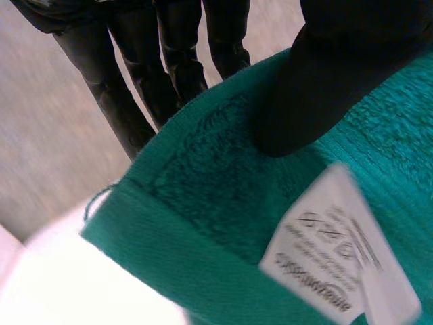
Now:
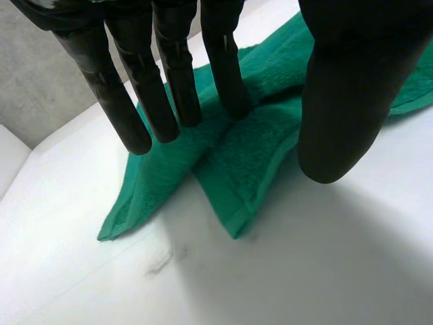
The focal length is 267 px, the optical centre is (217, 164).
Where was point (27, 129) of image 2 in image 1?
[21, 222]
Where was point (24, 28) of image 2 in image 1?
[35, 132]
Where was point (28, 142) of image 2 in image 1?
[19, 235]
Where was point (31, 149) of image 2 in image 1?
[21, 242]
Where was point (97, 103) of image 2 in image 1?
[95, 196]
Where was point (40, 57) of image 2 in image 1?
[45, 156]
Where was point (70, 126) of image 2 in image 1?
[65, 222]
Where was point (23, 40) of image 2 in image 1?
[31, 142]
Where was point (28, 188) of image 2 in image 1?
[15, 308]
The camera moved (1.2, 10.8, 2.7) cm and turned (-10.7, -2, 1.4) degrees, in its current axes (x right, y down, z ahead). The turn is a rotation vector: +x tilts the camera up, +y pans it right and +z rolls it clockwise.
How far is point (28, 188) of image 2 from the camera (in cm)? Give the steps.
In image 1: (15, 308)
Lens distortion: small
With the camera's turn undone = (15, 308) rotated by (10.7, 2, -1.4) degrees = (47, 251)
Parallax in y = 251 - 188 = 63 px
Pixels from centre = 251 - 164 = 87 px
Depth = (focal length * move down - pixels from centre * move ahead) / parallax = (267 * 10.8 - 87 * 2.7) / 63 = (2883.6 - 234.9) / 63 = 2648.7 / 63 = 42.0 cm
